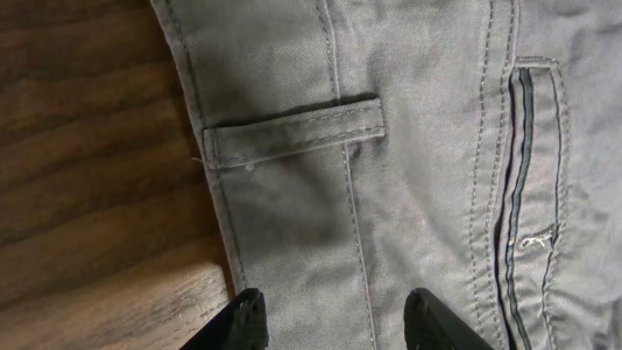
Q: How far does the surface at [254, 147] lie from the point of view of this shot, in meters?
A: Around 0.107 m.
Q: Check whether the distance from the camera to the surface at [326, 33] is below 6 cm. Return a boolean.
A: False
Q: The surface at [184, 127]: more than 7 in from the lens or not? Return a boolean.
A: False
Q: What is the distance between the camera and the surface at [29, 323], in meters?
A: Around 0.098 m.
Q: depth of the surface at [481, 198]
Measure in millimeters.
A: Around 130 mm.
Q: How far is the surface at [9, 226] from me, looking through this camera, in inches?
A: Around 3.7 in.
